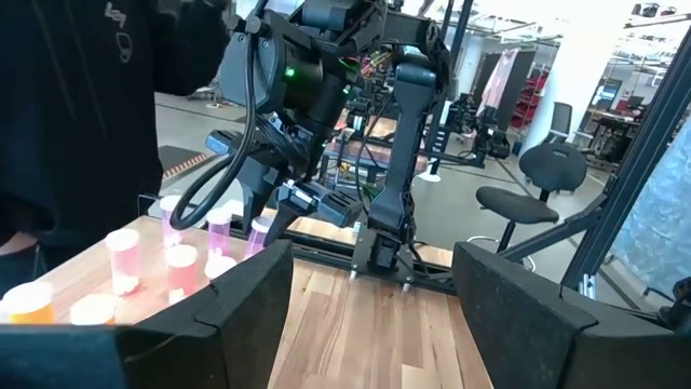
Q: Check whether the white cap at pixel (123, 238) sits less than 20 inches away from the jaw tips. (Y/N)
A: Y
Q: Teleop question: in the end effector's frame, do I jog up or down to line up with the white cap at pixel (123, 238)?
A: down
